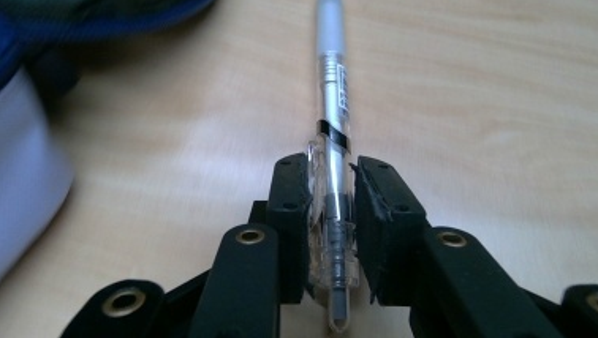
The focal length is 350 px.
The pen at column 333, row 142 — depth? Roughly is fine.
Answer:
That's 4 in.
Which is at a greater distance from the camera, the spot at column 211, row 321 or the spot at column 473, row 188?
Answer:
The farther one is the spot at column 473, row 188.
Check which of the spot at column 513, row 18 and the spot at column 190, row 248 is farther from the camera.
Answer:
It would be the spot at column 513, row 18.
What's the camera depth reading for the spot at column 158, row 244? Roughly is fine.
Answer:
I'd estimate 4 in.
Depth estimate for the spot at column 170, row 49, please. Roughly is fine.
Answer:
Maybe 6 in.
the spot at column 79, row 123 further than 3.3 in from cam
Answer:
yep
